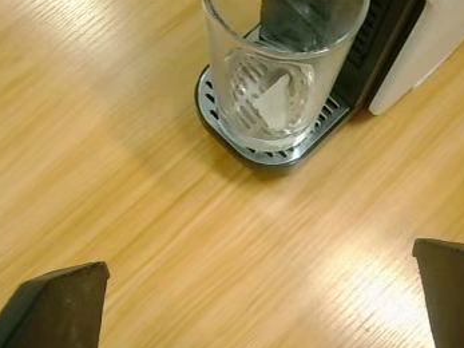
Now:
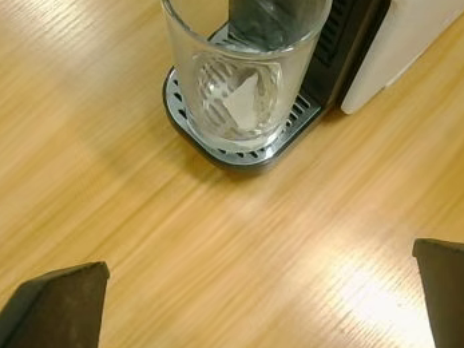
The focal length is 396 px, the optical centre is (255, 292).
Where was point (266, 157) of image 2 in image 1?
[294, 157]
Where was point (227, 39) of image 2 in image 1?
[259, 41]
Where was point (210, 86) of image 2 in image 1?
[242, 87]
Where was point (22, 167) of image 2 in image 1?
[57, 166]
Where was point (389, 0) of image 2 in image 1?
[424, 2]
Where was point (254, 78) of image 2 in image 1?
[285, 79]
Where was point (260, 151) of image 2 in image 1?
[288, 151]
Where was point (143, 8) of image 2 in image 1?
[177, 11]
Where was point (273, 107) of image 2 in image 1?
[303, 108]
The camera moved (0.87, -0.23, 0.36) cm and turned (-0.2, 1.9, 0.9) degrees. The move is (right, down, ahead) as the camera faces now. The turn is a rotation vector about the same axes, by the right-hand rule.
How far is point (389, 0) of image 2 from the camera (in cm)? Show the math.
Match in image 1: (424, 2)
Lens distortion: small
Without the rotation = (424, 2) rotated by (0.2, -1.9, -0.9) degrees = (405, 1)
Shift in x = 405 - 389 = 16 px
Pixels from centre = 405 - 255 = 150 px
Depth = (focal length * move right - pixels from centre * move ahead) / shift = (396 * 0.87 - 150 * 0.36) / 16 = (344.52 - 54) / 16 = 290.52 / 16 = 18.2 cm
